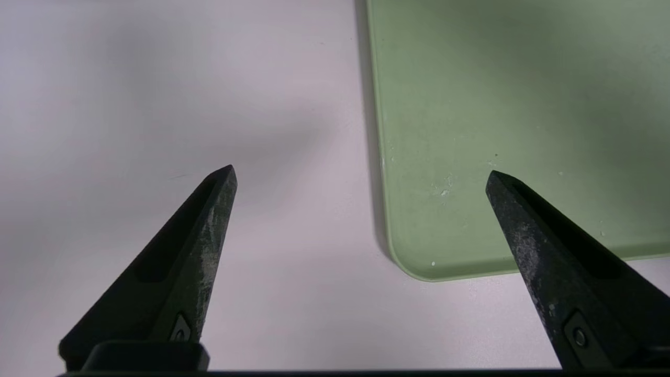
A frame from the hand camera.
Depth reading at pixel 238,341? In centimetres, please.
25.6 centimetres

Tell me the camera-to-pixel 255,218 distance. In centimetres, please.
25.0 centimetres

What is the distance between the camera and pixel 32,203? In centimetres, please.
24.5 centimetres

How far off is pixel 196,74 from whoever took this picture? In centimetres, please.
24.2 centimetres

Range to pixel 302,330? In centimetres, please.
25.7 centimetres

